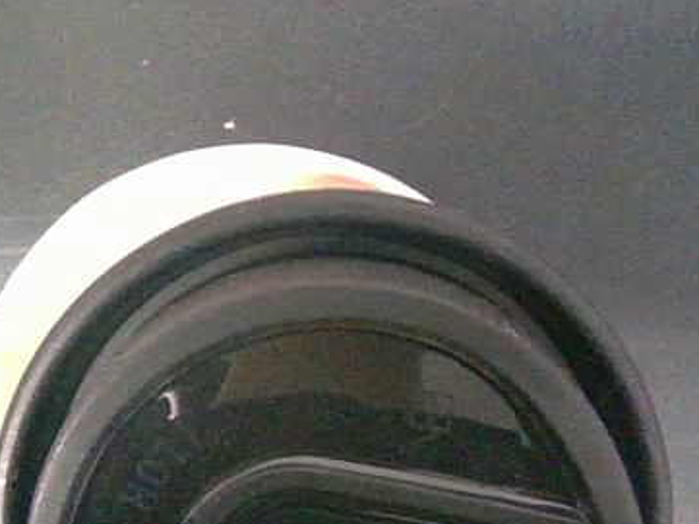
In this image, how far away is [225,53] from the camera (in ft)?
0.727

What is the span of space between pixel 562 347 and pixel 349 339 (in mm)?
30

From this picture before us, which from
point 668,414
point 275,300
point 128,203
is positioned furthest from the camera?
point 668,414

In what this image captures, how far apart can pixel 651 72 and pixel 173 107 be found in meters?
0.132

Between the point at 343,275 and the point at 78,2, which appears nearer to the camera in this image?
the point at 343,275

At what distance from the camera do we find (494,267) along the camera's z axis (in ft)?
0.312

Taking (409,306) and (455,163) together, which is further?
(455,163)

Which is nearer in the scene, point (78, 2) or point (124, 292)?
point (124, 292)

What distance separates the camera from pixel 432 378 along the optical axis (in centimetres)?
8.3

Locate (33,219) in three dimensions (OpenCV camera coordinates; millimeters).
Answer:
(-95, -13, 225)

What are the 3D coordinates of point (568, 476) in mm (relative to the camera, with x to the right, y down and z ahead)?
(24, 24, 82)

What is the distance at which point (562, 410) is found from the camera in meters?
0.081

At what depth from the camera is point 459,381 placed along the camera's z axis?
0.272 feet

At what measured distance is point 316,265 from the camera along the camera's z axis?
0.088 meters

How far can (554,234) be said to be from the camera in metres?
0.210

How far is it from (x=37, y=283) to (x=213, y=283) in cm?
2.9

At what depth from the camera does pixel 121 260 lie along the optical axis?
9.7cm

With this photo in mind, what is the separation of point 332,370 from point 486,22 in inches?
6.22

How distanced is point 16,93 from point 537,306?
0.188 meters

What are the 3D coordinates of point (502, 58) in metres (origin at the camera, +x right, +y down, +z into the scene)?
(0.041, -0.055, 0.214)

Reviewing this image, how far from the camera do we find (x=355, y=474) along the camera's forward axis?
0.267 feet

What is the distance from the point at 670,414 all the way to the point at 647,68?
0.304ft

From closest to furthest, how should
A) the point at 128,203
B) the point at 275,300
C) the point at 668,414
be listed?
the point at 275,300 < the point at 128,203 < the point at 668,414
